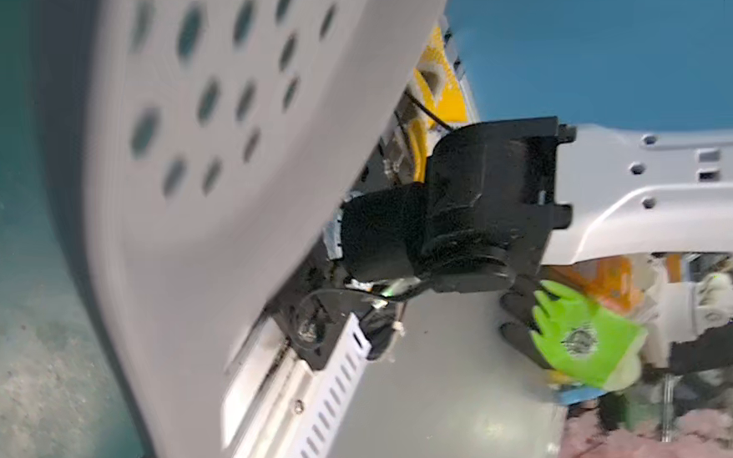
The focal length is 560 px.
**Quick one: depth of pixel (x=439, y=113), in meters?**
0.592 meters

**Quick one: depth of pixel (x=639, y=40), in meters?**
0.658 meters

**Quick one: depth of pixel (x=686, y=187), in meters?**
0.366 meters

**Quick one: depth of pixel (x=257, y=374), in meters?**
0.359 meters

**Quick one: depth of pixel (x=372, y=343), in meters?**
0.483 meters

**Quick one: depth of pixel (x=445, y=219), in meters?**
0.372 meters

